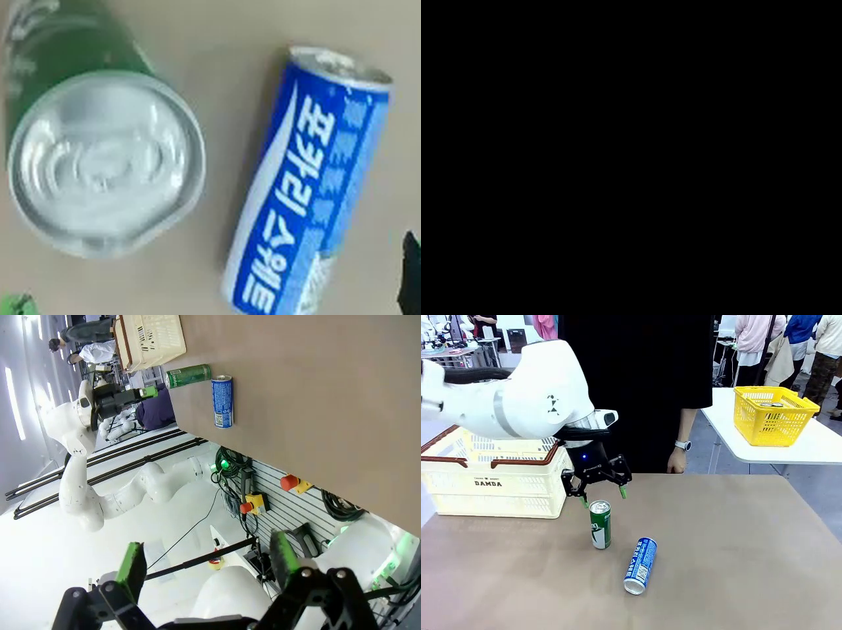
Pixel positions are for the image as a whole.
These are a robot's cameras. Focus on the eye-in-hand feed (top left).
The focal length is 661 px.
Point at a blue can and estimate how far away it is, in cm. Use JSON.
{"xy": [309, 183], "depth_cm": 29.5}
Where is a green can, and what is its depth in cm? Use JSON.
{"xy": [90, 139], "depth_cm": 16.6}
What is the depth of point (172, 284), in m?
0.356
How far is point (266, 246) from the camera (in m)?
0.309
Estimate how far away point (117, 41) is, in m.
0.197
